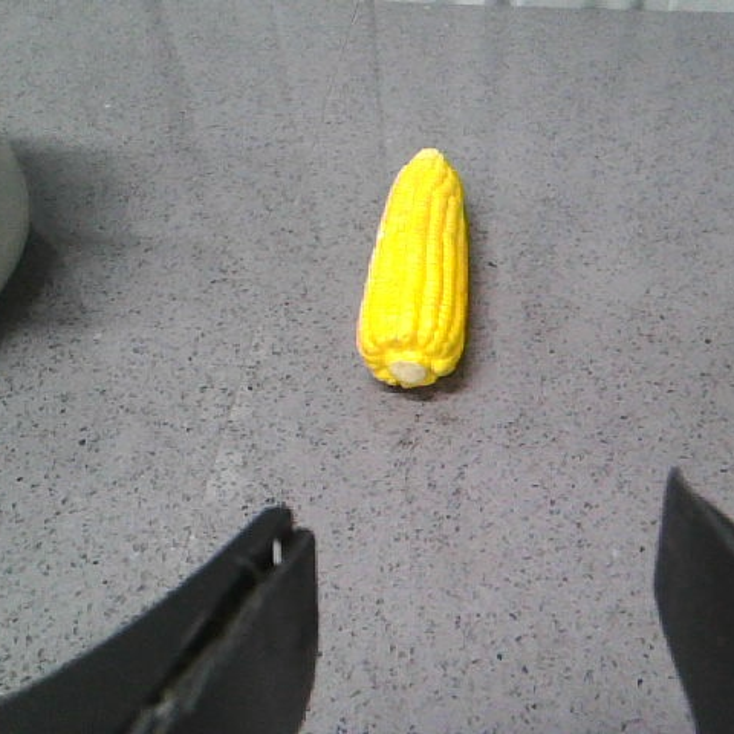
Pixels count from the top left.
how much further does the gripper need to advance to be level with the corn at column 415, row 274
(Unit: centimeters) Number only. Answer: 25.4
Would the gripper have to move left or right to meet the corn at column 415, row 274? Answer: left
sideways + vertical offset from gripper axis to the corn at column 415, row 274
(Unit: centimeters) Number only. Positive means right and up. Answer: [-3.0, -2.2]
